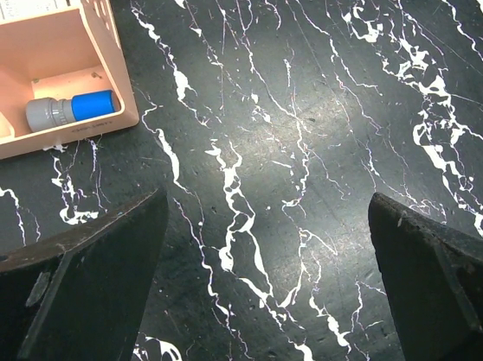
- how far left-right is the peach organizer near (61, 53) relative to the hand
Give it in cm. Use a full sentence.
- The lateral offset of the peach organizer near (61, 53) from the gripper fingertips is 16.5 centimeters to the left.
- How far does the hand need to go straight ahead to be even with the peach organizer near (61, 53) (cm)? Use a full sentence.
- The axial distance from the jaws to the peach organizer near (61, 53) is 15.0 centimeters.
